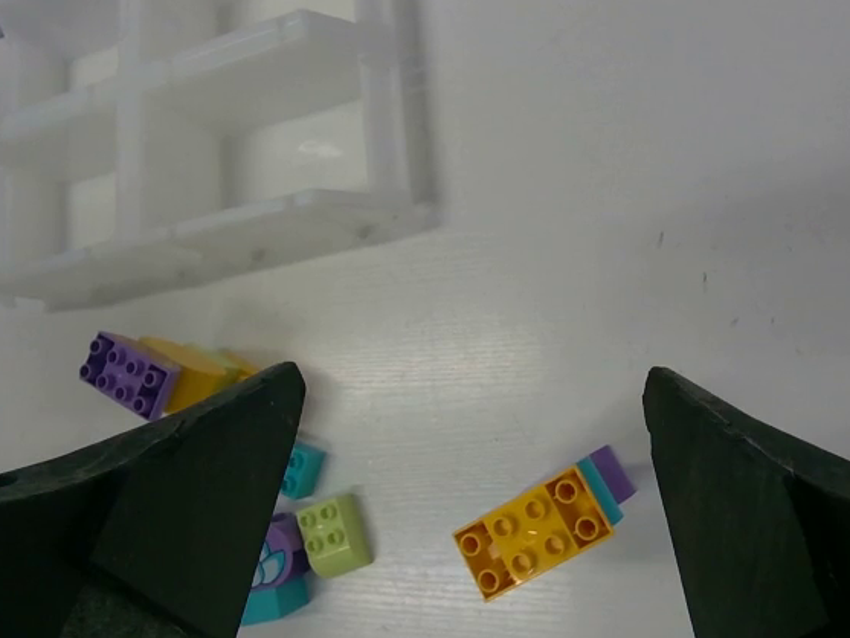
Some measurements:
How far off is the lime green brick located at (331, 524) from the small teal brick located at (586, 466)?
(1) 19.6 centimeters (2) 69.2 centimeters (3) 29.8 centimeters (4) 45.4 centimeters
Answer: (1)
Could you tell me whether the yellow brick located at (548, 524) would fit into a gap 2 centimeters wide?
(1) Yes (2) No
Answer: (2)
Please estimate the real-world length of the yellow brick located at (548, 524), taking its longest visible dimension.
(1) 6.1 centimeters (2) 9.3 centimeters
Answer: (1)
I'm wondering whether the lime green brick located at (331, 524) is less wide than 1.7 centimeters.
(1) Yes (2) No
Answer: (2)
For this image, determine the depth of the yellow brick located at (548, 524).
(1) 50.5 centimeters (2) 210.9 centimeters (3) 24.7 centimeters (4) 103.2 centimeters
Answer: (3)
